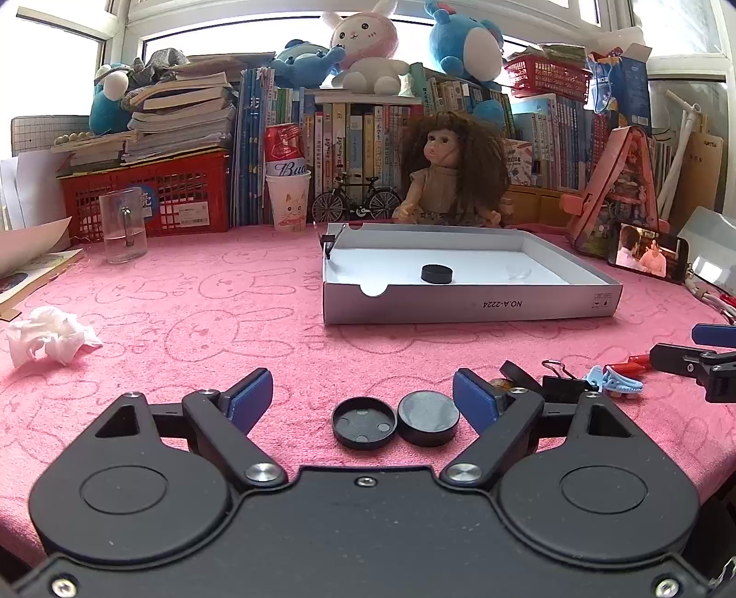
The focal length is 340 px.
depth to the point at (592, 267) = 336 mm
camera depth of the doll at (453, 169) = 546 mm
direct distance the point at (150, 107)–the point at (179, 166) = 133 mm
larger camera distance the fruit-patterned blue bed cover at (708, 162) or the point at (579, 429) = Fruit-patterned blue bed cover not visible
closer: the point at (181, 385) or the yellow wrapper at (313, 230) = Not in the image
pixel of the shallow white box = (468, 305)
